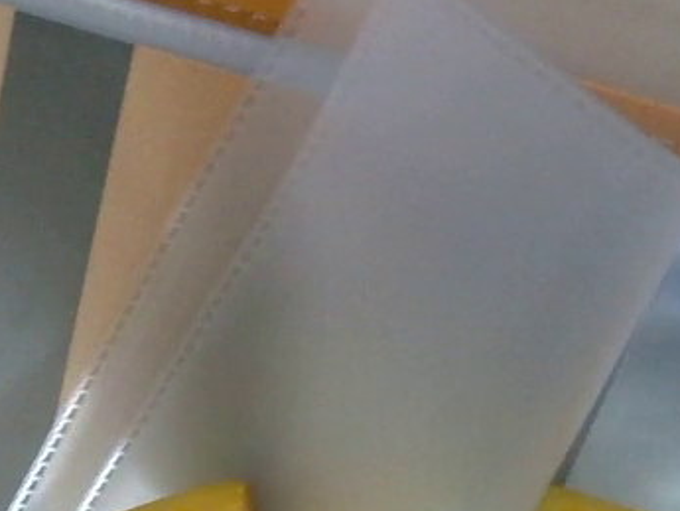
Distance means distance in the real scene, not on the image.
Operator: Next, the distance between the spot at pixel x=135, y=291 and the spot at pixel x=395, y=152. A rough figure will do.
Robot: 4 centimeters
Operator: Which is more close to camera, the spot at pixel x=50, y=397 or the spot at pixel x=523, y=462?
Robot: the spot at pixel x=523, y=462
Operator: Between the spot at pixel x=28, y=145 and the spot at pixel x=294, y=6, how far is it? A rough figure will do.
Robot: 4 centimeters
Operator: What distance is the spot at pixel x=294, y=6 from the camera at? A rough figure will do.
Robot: 8 centimeters
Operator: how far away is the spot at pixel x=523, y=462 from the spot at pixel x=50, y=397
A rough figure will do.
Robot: 6 centimeters
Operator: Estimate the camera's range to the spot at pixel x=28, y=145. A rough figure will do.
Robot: 9 centimeters
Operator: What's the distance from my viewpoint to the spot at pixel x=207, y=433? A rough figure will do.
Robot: 9 centimeters
